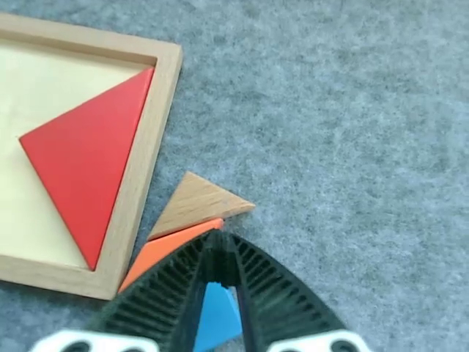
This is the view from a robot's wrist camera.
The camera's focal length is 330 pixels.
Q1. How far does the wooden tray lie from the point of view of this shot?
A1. 16.4cm

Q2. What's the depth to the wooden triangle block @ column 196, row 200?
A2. 14.2cm

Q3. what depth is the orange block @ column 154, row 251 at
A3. 13.5cm

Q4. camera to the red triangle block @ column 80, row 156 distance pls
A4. 14.5cm

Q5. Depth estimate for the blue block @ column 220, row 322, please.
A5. 13.0cm

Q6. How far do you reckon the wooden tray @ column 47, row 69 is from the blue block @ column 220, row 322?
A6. 14.4cm

